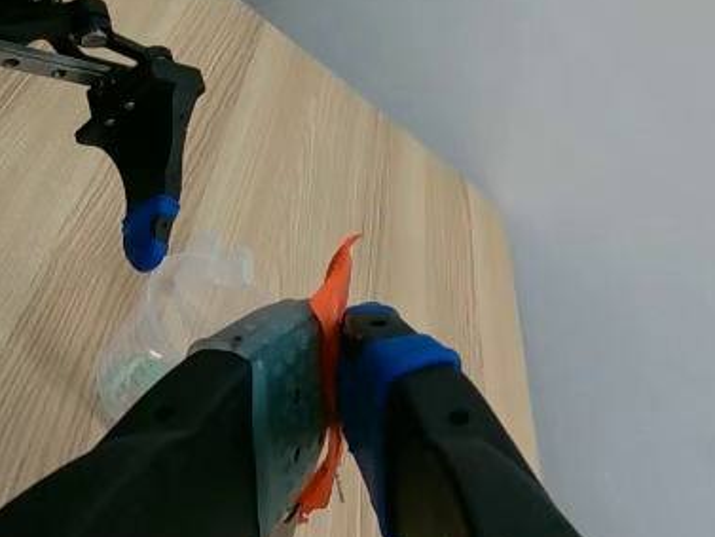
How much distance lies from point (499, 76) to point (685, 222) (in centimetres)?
29.4

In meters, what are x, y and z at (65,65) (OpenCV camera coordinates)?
(-0.114, -0.079, 0.301)

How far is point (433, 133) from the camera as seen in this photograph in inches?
39.81

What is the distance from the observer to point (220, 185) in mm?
639

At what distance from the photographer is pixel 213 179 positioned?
636 millimetres

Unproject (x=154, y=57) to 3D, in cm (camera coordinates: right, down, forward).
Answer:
(-8.3, -8.6, 31.6)

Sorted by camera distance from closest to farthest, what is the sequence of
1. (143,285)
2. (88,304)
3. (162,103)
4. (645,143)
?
(162,103) < (88,304) < (143,285) < (645,143)

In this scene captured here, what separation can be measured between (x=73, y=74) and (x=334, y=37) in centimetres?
75.6

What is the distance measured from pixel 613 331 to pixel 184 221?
0.625 metres

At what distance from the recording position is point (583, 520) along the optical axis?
106.0cm

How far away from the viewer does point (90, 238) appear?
0.509 metres

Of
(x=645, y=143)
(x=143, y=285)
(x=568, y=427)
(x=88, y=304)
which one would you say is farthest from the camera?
(x=568, y=427)

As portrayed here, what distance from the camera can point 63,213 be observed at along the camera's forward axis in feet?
1.664

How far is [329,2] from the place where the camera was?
3.329 feet

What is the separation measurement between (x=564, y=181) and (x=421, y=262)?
11.01 inches

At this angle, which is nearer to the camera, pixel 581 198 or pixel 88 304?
pixel 88 304

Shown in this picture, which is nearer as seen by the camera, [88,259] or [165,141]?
[165,141]

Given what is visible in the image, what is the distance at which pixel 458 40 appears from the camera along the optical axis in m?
0.950

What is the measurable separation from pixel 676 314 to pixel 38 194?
0.756 metres

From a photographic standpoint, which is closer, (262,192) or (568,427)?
(262,192)

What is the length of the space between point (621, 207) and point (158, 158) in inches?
29.03

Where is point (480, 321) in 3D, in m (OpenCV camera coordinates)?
(0.133, 0.058, 0.795)

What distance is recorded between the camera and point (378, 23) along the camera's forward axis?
991 millimetres
